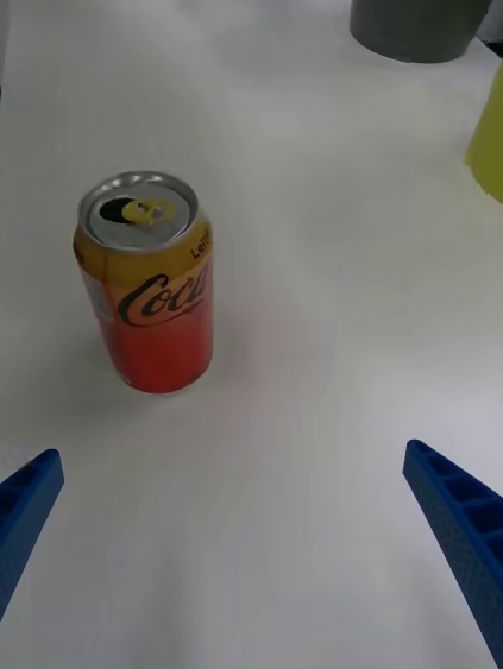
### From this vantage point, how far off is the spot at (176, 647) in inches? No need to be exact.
8 inches

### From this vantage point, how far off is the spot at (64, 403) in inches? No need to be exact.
11 inches

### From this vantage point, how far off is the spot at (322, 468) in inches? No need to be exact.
11 inches

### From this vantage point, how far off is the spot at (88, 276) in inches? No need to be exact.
8 inches

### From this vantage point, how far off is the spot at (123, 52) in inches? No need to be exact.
21 inches

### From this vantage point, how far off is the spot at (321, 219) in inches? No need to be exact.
16 inches

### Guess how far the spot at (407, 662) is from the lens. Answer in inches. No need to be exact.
9 inches

